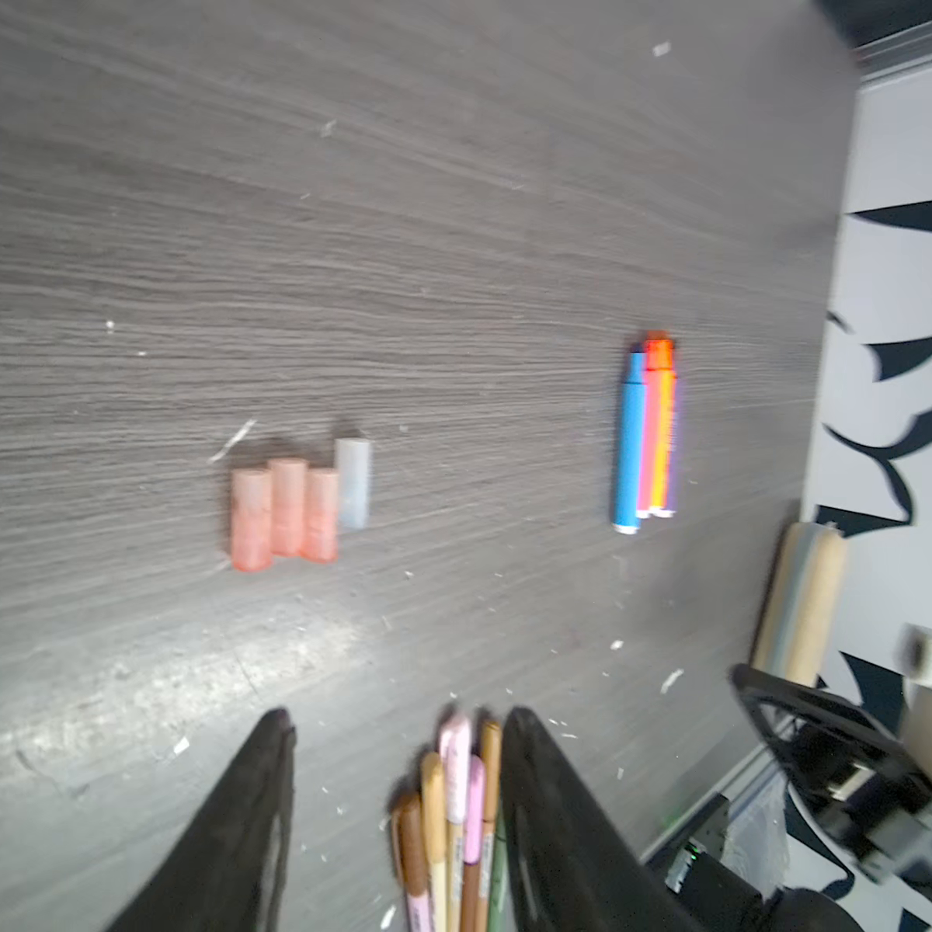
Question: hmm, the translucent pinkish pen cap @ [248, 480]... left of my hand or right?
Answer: Left

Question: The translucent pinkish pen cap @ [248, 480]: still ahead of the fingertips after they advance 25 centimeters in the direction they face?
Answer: No

